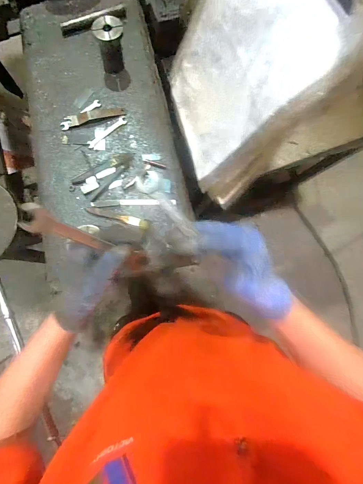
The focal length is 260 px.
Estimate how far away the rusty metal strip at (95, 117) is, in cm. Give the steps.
Opposite edges: (67, 122), (123, 109)
Actual span parallel to the image plane ≈ 14.0 cm
Apparent span = √((123 - 67)² + (122 - 109)²) = 57 px
Distance = focal length · actual span / apparent span = 260 · 14.0 / 57 = 63.9 cm
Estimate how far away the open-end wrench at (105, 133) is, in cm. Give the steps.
Opposite edges: (88, 147), (124, 118)
Actual span parallel to the image plane ≈ 11.4 cm
Apparent span = √((124 - 88)² + (147 - 118)²) = 46 px
Distance = focal length · actual span / apparent span = 260 · 11.4 / 46 = 64.4 cm
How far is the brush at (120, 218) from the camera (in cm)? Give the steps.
Opposite edges: (84, 209), (148, 225)
Actual span parallel to the image plane ≈ 14.6 cm
Apparent span = √((148 - 84)² + (225 - 209)²) = 66 px
Distance = focal length · actual span / apparent span = 260 · 14.6 / 66 = 57.5 cm
